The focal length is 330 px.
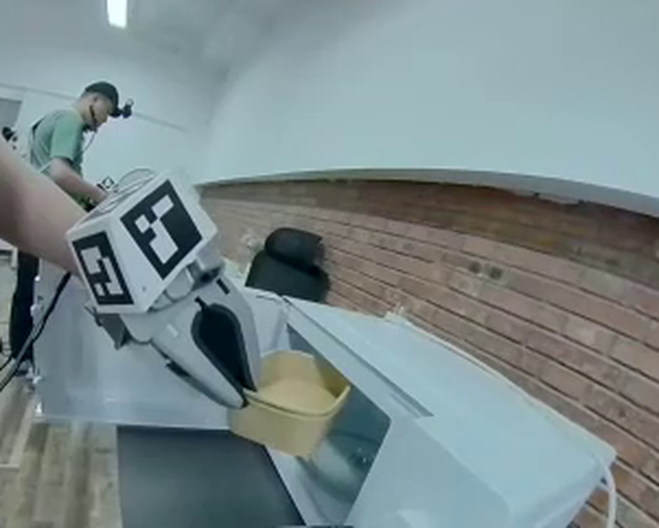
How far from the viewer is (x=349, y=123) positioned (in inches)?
57.18

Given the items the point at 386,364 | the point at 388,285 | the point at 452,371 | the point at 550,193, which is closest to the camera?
the point at 386,364

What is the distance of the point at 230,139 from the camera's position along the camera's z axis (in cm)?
322.1

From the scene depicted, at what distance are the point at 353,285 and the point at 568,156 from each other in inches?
34.73

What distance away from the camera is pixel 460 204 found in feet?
3.360

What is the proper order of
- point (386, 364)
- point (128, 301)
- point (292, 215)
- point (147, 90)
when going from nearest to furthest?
point (128, 301)
point (386, 364)
point (292, 215)
point (147, 90)

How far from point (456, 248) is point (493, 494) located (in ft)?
2.983

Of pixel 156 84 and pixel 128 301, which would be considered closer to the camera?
pixel 128 301

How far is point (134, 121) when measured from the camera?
3994mm

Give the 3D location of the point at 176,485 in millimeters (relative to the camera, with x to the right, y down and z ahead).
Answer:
(-216, 286, 359)

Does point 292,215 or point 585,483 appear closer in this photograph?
point 585,483

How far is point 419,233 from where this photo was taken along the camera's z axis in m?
1.133

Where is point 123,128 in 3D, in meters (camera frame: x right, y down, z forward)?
(-2.542, -1.835, 3.941)

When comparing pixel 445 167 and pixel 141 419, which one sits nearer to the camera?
pixel 141 419

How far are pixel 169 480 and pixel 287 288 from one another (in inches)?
46.74

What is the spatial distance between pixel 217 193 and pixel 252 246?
196.7cm

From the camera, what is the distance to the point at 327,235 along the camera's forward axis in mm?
1607

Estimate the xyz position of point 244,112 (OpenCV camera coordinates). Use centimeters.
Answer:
(-76.4, -139.9, 305.4)

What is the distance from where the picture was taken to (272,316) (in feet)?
1.713

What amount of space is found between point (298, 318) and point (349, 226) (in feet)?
3.347

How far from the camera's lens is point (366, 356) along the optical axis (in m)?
0.367

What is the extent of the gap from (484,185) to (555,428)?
75.0cm

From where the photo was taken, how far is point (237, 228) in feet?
9.156
